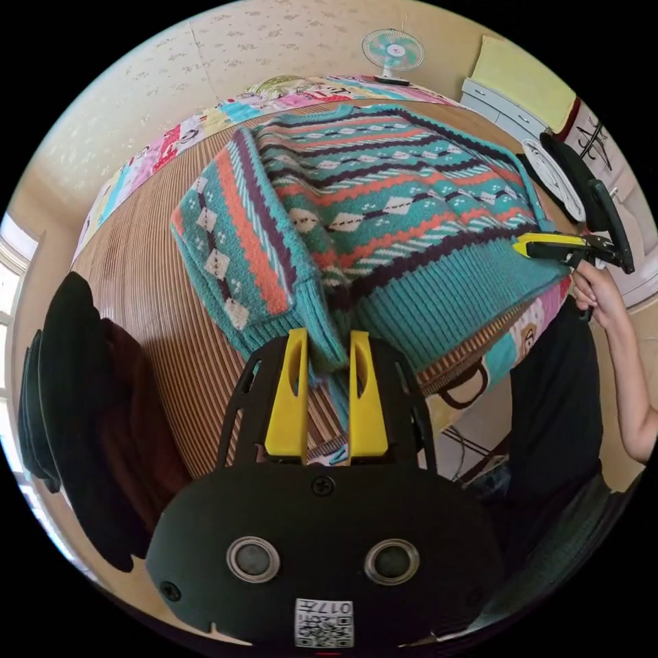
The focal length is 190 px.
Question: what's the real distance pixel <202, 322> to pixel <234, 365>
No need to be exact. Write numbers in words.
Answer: eight centimetres

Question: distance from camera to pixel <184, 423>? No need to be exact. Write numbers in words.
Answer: twenty centimetres

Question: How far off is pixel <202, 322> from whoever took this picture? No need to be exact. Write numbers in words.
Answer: twenty-two centimetres

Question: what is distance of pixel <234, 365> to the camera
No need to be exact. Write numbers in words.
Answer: twenty-one centimetres

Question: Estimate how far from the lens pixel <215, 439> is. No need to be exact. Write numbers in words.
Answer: nineteen centimetres

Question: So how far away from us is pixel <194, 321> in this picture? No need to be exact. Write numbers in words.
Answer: twenty-three centimetres

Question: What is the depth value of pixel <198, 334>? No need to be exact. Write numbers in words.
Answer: twenty-two centimetres

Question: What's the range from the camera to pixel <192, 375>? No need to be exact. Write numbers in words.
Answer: twenty-one centimetres

